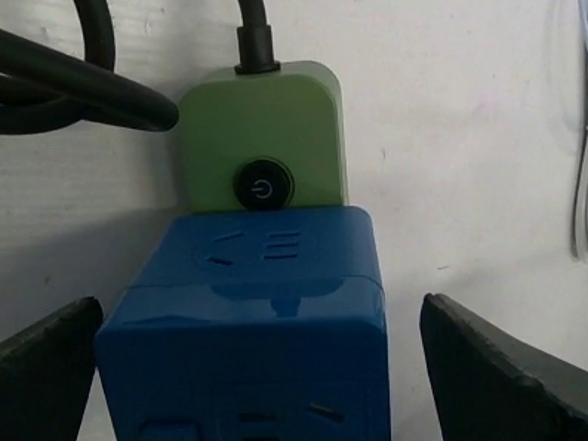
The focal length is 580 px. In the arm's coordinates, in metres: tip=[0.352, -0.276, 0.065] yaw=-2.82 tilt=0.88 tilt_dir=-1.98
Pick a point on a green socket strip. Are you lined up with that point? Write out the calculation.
Green socket strip: at (279, 119)
Spot straight below the gripper: (262, 304)
Offset right in the image: about 0.015 m
Offset up in the image: about 0.046 m
Image right, in the arm's axes = (cos(yaw), sin(yaw)) = (cos(-2.82), sin(-2.82)) = (-0.949, -0.316)
Image up, in the arm's axes = (-sin(yaw), cos(yaw)) = (0.316, -0.949)
Move = offset right * image right + offset up * image up = 0.015 * (-0.949, -0.316) + 0.046 * (0.316, -0.949) = (0.000, -0.048) m
Target = tip + move = (0.352, -0.276) + (0.000, -0.048) = (0.352, -0.324) m
Distance to move = sqrt(0.000^2 + (-0.048)^2) = 0.048 m
Lined up (within 0.02 m)? 0.048 >= 0.02, so no
